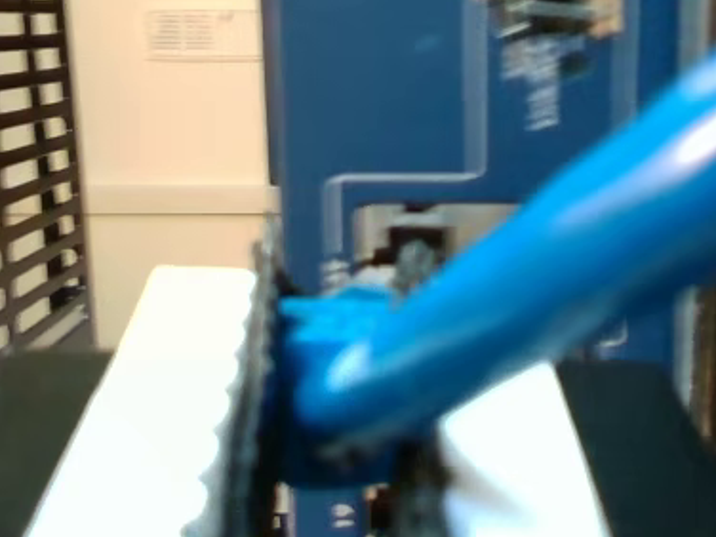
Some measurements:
Is the surface at x=162, y=107 nearer to the camera than the network switch at x=374, y=48, or the other way round? Answer in JSON. -> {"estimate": "network switch at x=374, y=48"}
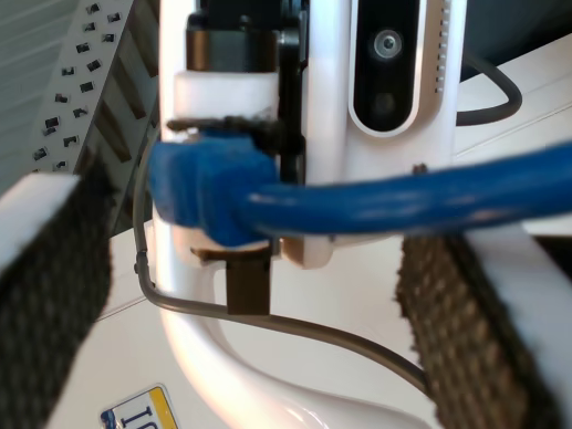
Is the surface at x=37, y=83 nearer to the camera than the surface at x=79, y=396, or the other way round? Answer in JSON. -> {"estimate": "surface at x=79, y=396"}
